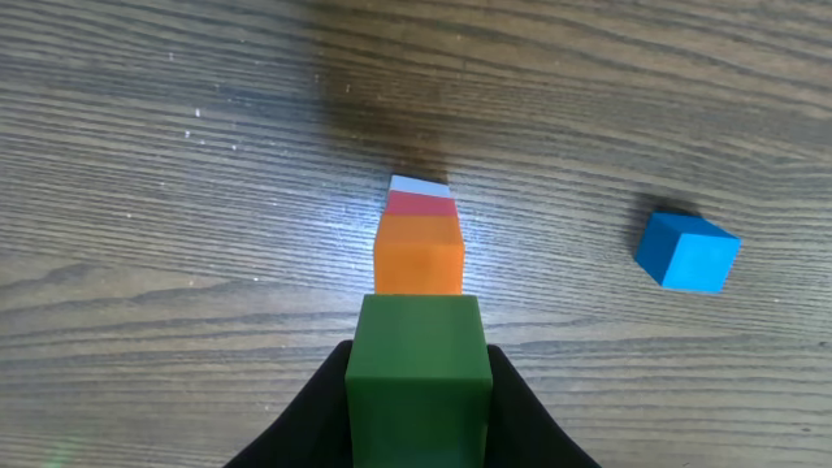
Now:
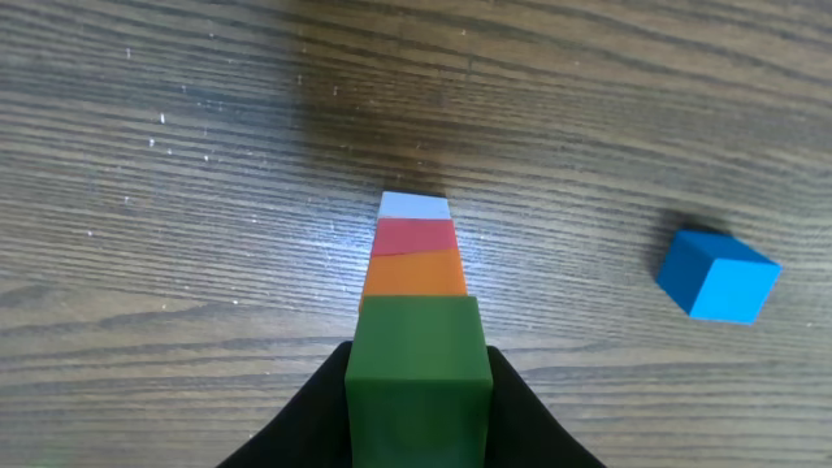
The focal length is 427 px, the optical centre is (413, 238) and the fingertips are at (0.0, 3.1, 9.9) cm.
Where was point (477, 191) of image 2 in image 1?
[472, 177]
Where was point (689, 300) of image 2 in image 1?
[662, 275]
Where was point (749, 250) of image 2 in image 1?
[718, 230]
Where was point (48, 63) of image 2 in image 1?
[103, 65]
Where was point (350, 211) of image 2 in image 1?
[359, 195]
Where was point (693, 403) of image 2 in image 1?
[674, 377]
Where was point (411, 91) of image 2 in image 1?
[413, 88]
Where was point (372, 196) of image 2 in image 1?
[379, 182]
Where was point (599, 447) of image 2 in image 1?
[589, 420]
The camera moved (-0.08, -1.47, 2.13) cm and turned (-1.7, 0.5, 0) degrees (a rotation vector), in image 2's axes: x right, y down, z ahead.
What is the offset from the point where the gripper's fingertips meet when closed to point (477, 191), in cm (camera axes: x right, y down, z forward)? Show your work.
Same point in image 1: (472, 177)
Lens distortion: small
With the camera's turn undone = (472, 177) rotated by (1.7, -0.5, 0) degrees = (468, 164)
Disparity in y = 164 − 191 = -27 px
Pixels from centre = 164 − 238 = -74 px
Depth = (focal length × move down − pixels from centre × move ahead) ÷ disparity = (427 × (-1.47) − (-74) × 2.13) ÷ (-27) = (-627.69 − (-157.62)) ÷ (-27) = -470.07 ÷ (-27) = 17.4 cm
Right of the camera = (x − centre x) × depth ÷ focal length = (477 − 413) × 17.4 ÷ 427 = 2.6 cm
Down from the camera = (y − centre y) × depth ÷ focal length = (191 − 238) × 17.4 ÷ 427 = -1.9 cm
From the fingertips = (right, down, depth) − fingertips = (2.6, -1.9, 17.4) − (0.0, 3.1, 9.9) = (2.6, -5.0, 7.5) cm
Between the fingers? no
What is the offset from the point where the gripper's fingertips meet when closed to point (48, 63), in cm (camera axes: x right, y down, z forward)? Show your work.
Same point in image 1: (103, 65)
Lens distortion: small
With the camera's turn undone = (103, 65) rotated by (1.7, -0.5, 0) degrees = (93, 49)
Disparity in x = 93 − 48 = 45 px
Pixels from centre = 93 − 413 = -320 px
Depth = (focal length × move right − pixels from centre × move ahead) ÷ disparity = (427 × (-0.08) − (-320) × 2.13) ÷ 45 = (-34.16 − (-681.6)) ÷ 45 = 647.44 ÷ 45 = 14.4 cm
Right of the camera = (x − centre x) × depth ÷ focal length = (48 − 413) × 14.4 ÷ 427 = -12.3 cm
Down from the camera = (y − centre y) × depth ÷ focal length = (63 − 238) × 14.4 ÷ 427 = -5.9 cm
From the fingertips = (right, down, depth) − fingertips = (-12.3, -5.9, 14.4) − (0.0, 3.1, 9.9) = (-12.3, -9.0, 4.5) cm
Between the fingers? no
